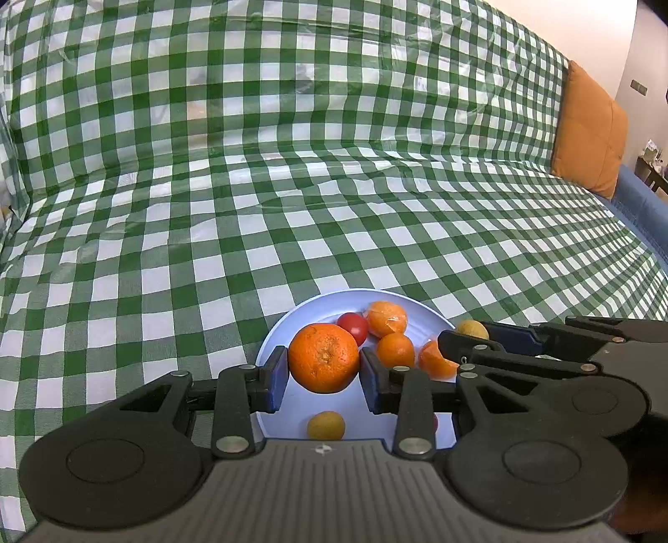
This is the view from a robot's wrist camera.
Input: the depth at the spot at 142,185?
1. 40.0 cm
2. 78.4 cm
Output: 1.
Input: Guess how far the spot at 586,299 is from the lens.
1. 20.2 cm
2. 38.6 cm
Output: 2.
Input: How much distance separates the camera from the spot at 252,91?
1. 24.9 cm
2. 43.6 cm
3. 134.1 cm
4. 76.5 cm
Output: 2.
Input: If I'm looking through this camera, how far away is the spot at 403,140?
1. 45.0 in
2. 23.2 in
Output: 2.
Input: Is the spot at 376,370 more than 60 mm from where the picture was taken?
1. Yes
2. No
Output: 1.
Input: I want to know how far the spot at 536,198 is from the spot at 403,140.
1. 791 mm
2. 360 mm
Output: 2.
